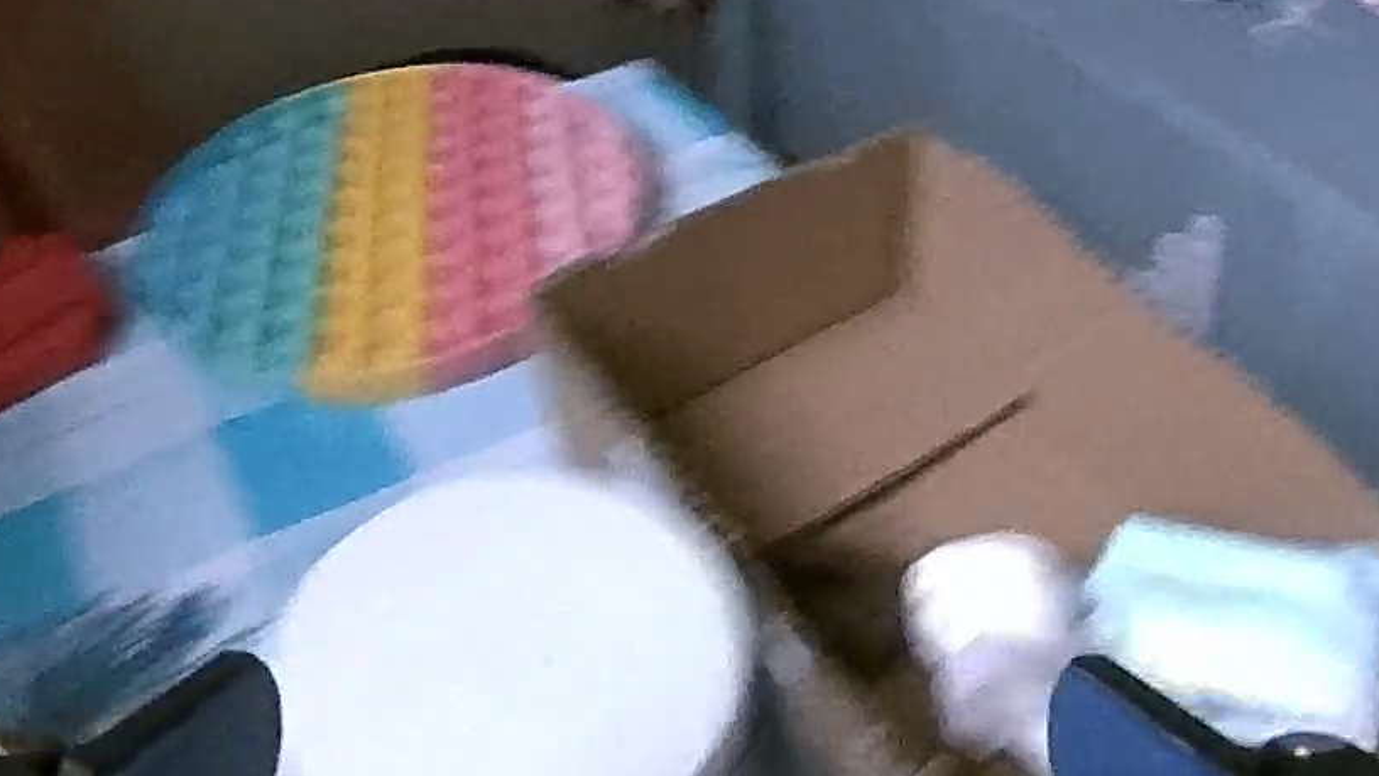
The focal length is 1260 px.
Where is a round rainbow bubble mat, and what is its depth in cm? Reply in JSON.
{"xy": [391, 234], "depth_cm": 44.7}
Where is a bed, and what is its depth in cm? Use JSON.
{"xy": [1269, 180], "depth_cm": 66.0}
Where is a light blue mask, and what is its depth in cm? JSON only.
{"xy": [1246, 614], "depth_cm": 25.1}
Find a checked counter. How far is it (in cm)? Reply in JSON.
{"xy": [139, 453], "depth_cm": 38.5}
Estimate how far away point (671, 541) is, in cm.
26.1
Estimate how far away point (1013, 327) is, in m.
0.360
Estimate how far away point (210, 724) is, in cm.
11.1
